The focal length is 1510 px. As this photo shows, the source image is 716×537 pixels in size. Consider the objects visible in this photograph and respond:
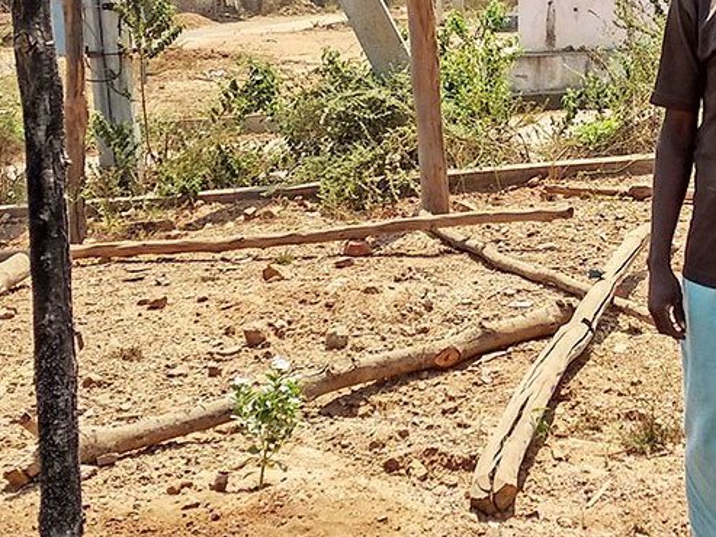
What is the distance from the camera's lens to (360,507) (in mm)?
4619

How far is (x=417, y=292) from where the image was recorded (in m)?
7.32

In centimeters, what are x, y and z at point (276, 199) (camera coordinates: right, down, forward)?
(-53, -46, 1013)

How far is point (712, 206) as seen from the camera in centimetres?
310

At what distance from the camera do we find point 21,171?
1101 centimetres

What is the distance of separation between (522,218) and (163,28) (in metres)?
3.33

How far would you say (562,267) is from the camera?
764cm

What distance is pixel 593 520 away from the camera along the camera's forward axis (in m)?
4.47

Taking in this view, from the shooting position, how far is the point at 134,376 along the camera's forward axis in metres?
6.36

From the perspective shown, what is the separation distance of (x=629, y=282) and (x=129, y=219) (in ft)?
12.7

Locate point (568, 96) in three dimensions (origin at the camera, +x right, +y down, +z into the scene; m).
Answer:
(1.72, -1.40, 12.16)

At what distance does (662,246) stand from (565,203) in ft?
19.2

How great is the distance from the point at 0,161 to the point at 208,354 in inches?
189

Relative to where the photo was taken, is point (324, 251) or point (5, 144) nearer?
point (324, 251)

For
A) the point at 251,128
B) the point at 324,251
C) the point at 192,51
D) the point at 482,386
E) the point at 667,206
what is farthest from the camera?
the point at 192,51

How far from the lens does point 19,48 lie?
3.07m

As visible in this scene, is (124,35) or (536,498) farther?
(124,35)

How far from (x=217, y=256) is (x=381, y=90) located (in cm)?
246

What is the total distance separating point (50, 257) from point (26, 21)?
1.55 ft

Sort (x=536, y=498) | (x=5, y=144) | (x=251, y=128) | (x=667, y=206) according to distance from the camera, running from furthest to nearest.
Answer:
(x=251, y=128), (x=5, y=144), (x=536, y=498), (x=667, y=206)

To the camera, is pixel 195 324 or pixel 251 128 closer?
pixel 195 324

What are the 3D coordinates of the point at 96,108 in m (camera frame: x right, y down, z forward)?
(-1.84, -1.14, 11.01)

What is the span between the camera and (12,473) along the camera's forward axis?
5.07 m
